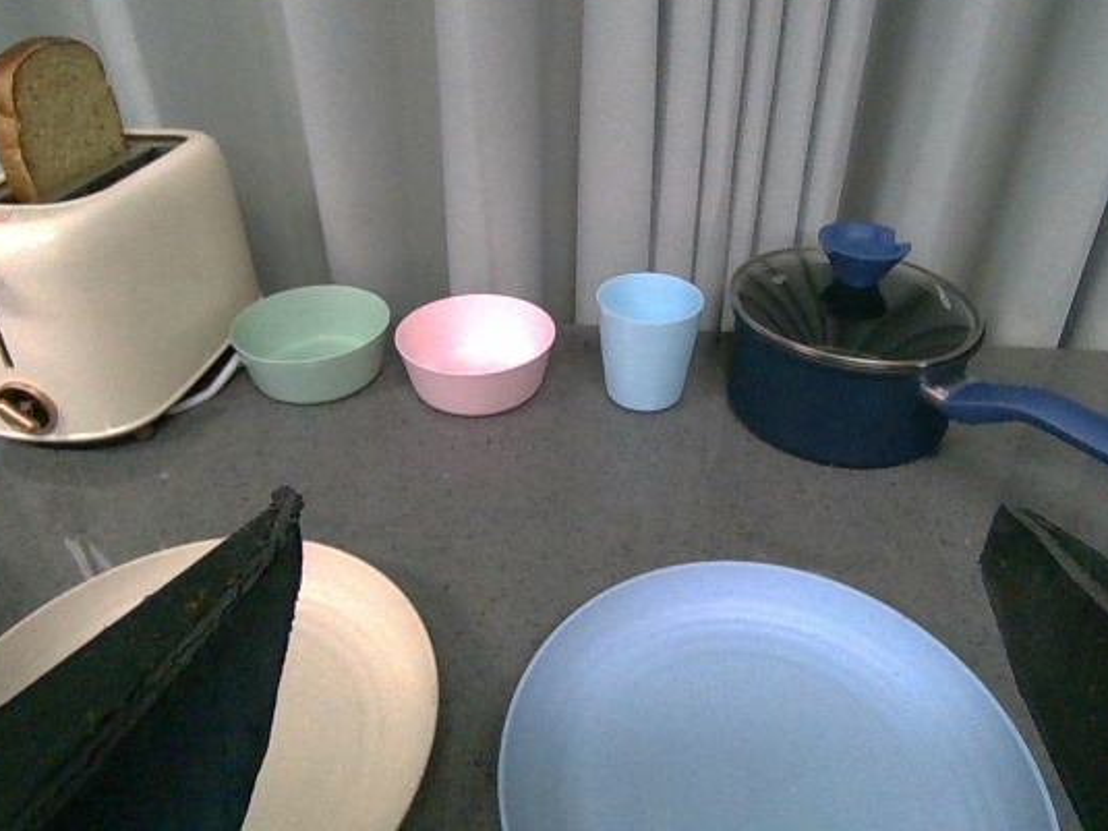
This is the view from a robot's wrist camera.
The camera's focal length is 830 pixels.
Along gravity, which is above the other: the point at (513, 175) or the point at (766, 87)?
the point at (766, 87)
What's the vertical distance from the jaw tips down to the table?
~10.9 inches
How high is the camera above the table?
~13.7 inches
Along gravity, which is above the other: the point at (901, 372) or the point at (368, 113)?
the point at (368, 113)
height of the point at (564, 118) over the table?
~6.7 inches
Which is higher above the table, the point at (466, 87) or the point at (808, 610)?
the point at (466, 87)
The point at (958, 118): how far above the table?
~7.5 inches
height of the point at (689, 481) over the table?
~0.0 inches
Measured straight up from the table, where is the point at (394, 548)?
~0.0 inches
